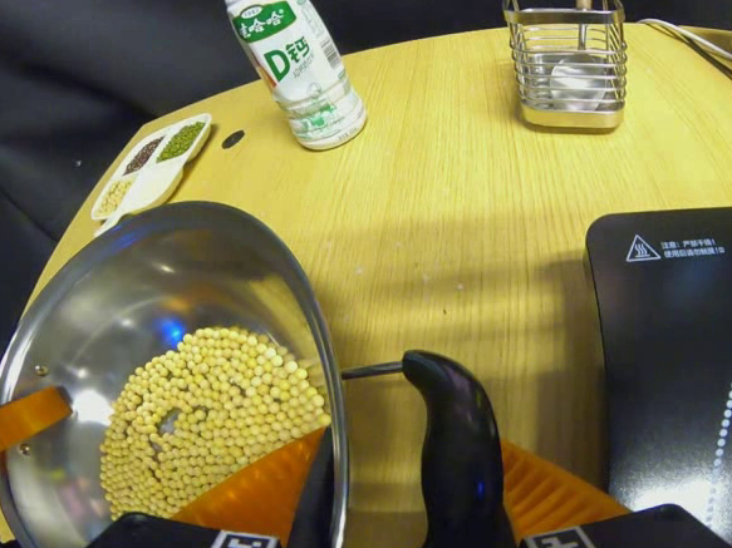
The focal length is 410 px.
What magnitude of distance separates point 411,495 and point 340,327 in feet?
0.356

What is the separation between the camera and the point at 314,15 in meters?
0.237

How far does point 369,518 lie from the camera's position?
152 mm

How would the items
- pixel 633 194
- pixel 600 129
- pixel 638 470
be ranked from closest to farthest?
pixel 638 470, pixel 633 194, pixel 600 129

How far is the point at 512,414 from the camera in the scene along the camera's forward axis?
0.160 meters

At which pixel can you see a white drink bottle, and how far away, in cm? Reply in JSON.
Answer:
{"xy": [294, 50], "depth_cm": 24.3}

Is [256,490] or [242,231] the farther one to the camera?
[242,231]

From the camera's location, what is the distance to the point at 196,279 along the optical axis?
0.208 meters

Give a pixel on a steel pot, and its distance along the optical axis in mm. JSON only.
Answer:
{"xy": [155, 277], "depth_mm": 212}

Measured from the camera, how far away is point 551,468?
0.098 metres

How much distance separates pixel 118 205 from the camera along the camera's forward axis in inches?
15.25

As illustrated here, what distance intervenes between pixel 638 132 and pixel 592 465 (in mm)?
247

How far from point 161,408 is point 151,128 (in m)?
0.547

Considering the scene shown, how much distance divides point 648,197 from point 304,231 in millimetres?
228

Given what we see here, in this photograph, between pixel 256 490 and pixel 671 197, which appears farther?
pixel 671 197

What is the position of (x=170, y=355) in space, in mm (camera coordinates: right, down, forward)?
(-119, 56, 219)

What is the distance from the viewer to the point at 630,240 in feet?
0.436

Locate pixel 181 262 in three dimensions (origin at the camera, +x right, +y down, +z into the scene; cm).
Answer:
(-10.1, -0.6, 20.3)

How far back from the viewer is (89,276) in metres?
0.203
